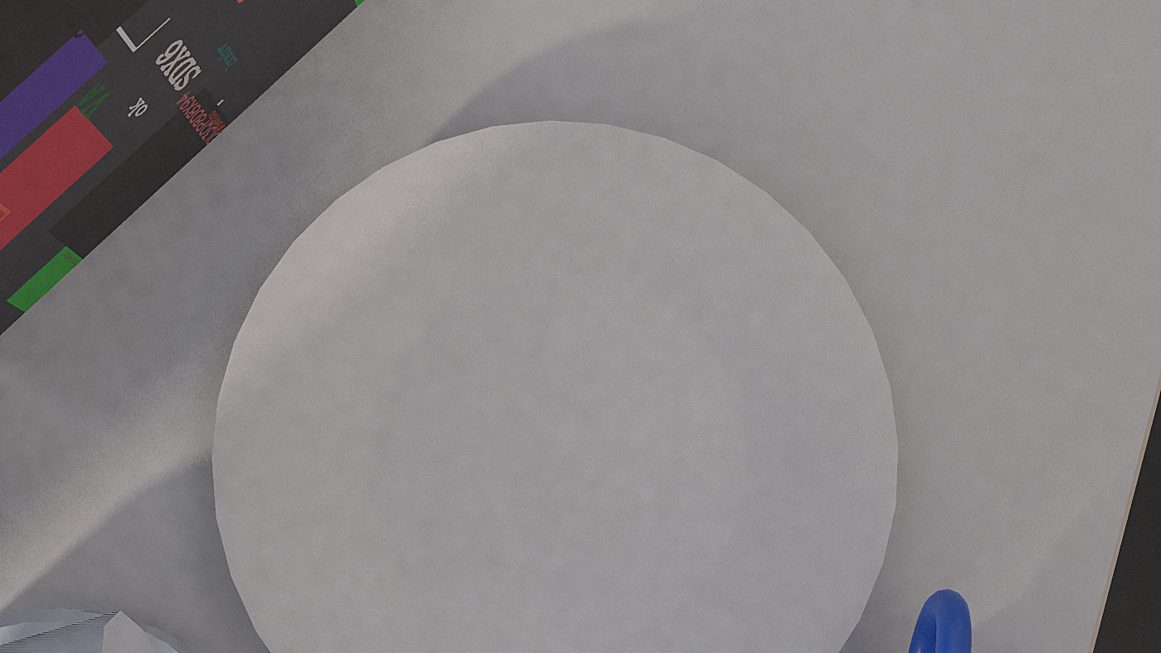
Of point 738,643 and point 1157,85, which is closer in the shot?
point 738,643

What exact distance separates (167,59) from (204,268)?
0.304ft

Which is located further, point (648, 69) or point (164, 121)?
point (648, 69)

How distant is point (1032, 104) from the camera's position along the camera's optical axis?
637 millimetres

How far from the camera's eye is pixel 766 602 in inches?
23.53

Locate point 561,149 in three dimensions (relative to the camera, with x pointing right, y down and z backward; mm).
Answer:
(-6, -57, -616)

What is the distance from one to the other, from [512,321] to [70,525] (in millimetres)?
157

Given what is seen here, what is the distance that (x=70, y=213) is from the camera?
59.0cm

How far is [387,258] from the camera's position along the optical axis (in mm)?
616

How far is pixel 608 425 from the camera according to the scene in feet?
2.018

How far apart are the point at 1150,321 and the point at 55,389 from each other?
359 mm

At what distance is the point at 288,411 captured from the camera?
607 mm

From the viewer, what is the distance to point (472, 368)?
0.618 meters

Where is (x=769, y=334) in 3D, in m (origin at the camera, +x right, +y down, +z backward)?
(0.061, 0.003, -0.613)

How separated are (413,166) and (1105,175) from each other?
22.9 cm

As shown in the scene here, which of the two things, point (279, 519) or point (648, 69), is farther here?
point (648, 69)

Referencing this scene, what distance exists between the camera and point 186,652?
1.930 feet
